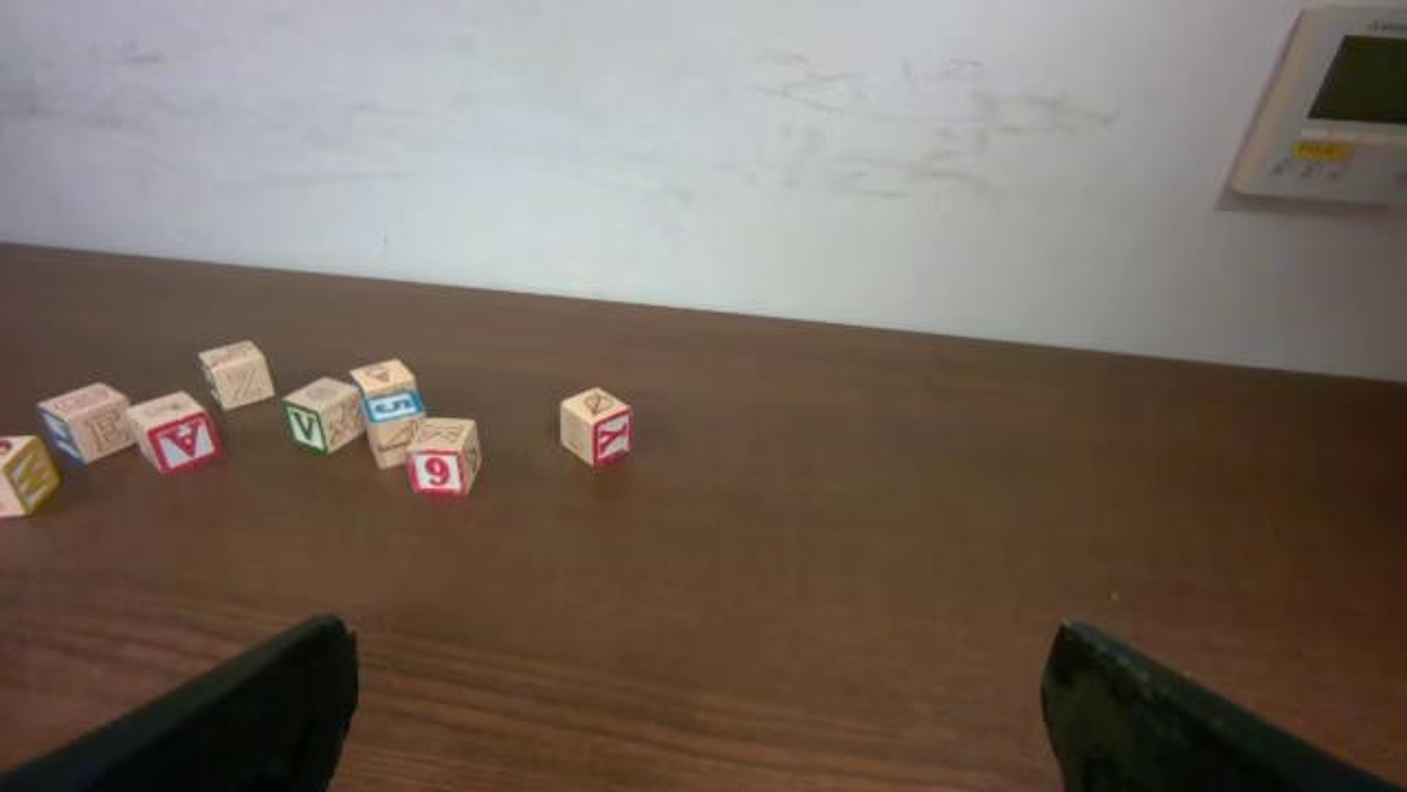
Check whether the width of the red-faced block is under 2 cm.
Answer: no
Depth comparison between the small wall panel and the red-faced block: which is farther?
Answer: the small wall panel
